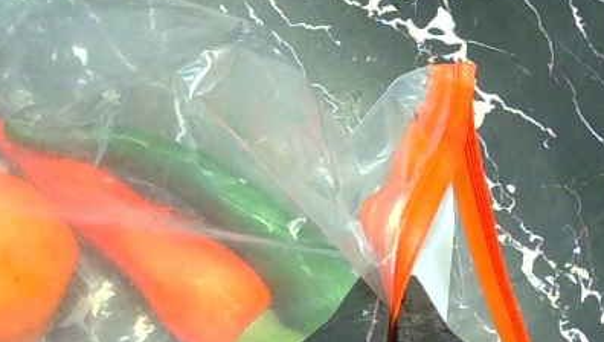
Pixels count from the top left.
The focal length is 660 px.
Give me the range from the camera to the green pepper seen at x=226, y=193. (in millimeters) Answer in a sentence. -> From where the picture was taken, the green pepper seen at x=226, y=193 is about 308 millimeters away.
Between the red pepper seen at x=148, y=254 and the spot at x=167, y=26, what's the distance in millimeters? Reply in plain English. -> Straight-line distance, the red pepper seen at x=148, y=254 to the spot at x=167, y=26: 110 millimeters.
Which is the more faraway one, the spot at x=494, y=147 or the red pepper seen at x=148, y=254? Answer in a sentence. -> Between the spot at x=494, y=147 and the red pepper seen at x=148, y=254, the object deeper in the scene is the spot at x=494, y=147.
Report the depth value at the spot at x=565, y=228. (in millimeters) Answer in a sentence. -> The distance between the lens and the spot at x=565, y=228 is 346 millimeters.
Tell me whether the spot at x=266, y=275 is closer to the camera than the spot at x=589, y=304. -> yes
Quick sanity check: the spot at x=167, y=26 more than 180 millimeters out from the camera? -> yes
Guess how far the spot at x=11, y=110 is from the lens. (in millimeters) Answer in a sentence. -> In camera coordinates, the spot at x=11, y=110 has a depth of 311 millimeters.
